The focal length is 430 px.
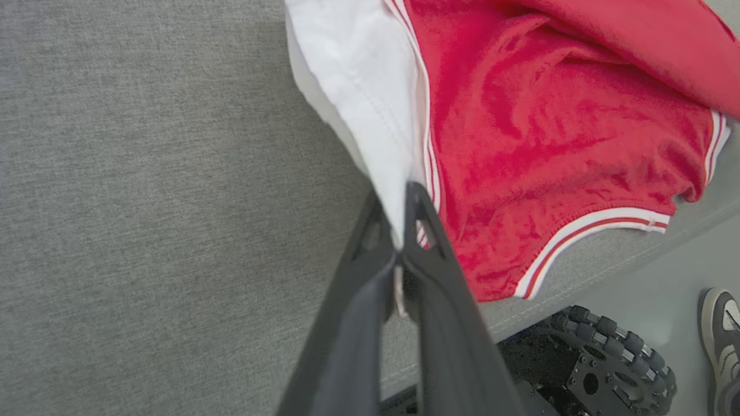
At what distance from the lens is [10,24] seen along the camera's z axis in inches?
5.96

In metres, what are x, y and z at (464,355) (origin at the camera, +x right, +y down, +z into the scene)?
(0.014, 0.022, 0.065)

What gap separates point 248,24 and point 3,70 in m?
0.094

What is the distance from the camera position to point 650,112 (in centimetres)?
28.1

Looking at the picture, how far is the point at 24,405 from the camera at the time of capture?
0.156 m

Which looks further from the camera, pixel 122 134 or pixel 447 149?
pixel 447 149

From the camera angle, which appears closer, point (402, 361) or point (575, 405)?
point (402, 361)

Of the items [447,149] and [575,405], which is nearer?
[447,149]

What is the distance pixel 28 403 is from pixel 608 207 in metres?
0.309

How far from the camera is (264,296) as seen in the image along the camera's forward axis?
192mm

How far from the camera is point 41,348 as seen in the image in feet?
0.517

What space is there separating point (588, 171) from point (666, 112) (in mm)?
96

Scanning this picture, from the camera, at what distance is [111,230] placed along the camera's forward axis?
16.5 cm

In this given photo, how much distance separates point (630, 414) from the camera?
48.9cm

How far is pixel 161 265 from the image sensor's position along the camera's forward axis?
173 millimetres

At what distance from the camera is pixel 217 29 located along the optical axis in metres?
0.181

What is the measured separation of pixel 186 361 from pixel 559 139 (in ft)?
0.746

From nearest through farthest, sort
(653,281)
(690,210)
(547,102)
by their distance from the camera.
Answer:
1. (547,102)
2. (690,210)
3. (653,281)

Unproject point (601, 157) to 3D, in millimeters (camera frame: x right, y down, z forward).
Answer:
(143, -31, 255)

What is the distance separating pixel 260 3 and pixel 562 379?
48.4 cm

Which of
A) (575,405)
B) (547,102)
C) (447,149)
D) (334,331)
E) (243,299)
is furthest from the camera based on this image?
(575,405)

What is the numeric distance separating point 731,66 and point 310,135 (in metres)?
0.339

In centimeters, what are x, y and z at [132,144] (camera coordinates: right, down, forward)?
(-9.5, -2.6, 16.8)
